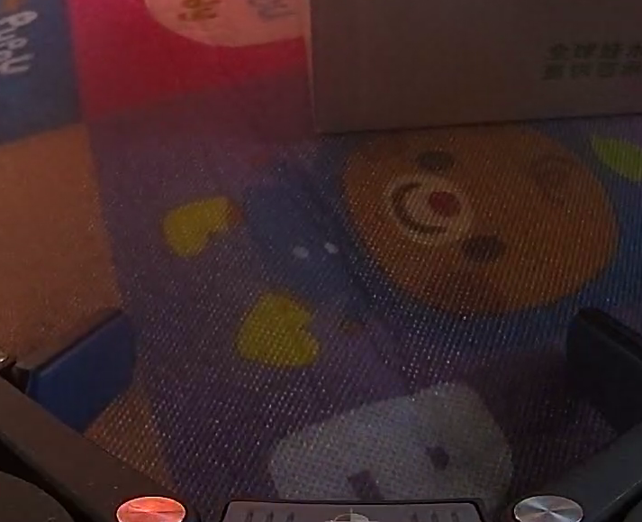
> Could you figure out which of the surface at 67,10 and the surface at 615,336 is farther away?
surface at 67,10
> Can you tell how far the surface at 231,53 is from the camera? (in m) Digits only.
0.259
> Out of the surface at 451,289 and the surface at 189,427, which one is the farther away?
surface at 451,289
